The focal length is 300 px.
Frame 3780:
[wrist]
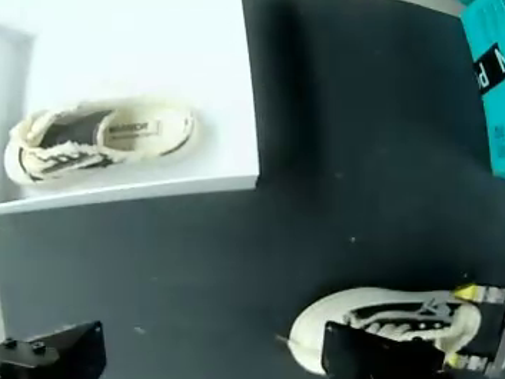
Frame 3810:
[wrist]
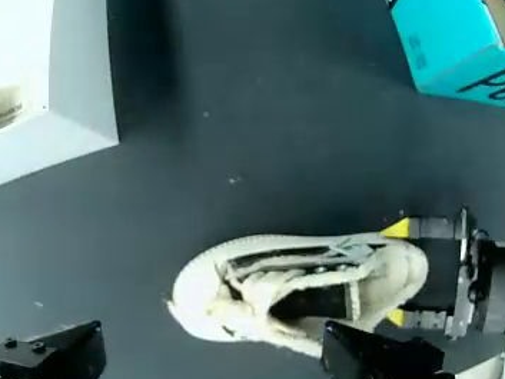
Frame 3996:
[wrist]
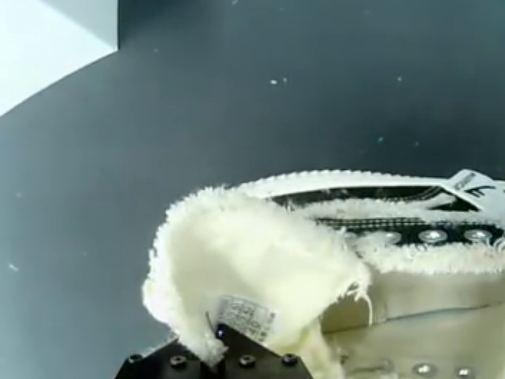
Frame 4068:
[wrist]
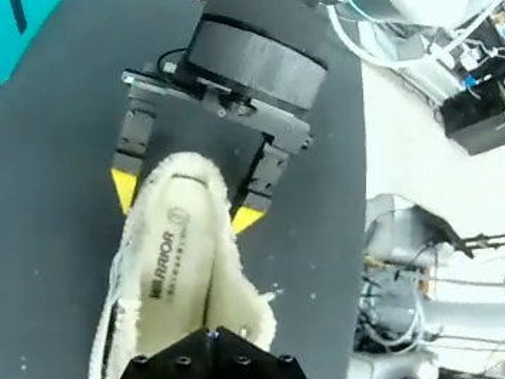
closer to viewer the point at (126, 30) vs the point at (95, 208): The point at (95, 208).
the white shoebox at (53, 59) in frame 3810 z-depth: 177 mm.
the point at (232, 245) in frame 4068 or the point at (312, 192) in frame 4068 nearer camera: The point at (232, 245) in frame 4068.
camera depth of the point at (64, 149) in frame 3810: 263 mm.
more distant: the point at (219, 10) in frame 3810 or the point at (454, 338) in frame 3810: The point at (219, 10) in frame 3810.
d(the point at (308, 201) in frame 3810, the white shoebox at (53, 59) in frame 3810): 276 mm.
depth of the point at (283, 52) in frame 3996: 190 mm.
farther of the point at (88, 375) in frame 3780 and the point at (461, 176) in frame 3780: The point at (461, 176) in frame 3780.
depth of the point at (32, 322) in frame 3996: 219 mm.
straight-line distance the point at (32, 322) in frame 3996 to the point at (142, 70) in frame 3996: 260 mm.
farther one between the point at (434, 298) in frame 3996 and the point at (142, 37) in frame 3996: The point at (142, 37) in frame 3996.
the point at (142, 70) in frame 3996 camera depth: 208 mm.
